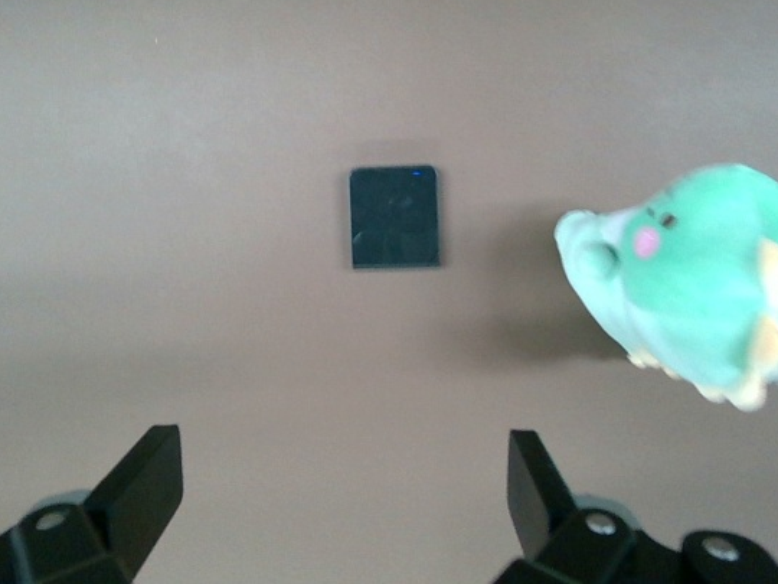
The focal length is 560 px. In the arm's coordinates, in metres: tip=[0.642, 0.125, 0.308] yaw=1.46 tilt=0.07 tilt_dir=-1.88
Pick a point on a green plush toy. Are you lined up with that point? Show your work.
Green plush toy: at (711, 281)
Spot straight below the gripper: (394, 273)
Error right in the image ≈ 0.170 m
Error up in the image ≈ 0.025 m
Image right, in the arm's axes = (cos(yaw), sin(yaw)) = (cos(1.46), sin(1.46)) = (0.111, 0.994)
Image up, in the arm's axes = (-sin(yaw), cos(yaw)) = (-0.994, 0.111)
Move = error right × image right + error up × image up = 0.170 × (0.111, 0.994) + 0.025 × (-0.994, 0.111) = (-0.006, 0.172) m
Goal = tip + move = (0.642, 0.125) + (-0.006, 0.172) = (0.636, 0.297) m
Distance to move = √((-0.006)² + 0.172²) = 0.172 m
Lined up (within 0.02 m)? 0.172 ≥ 0.02, so no
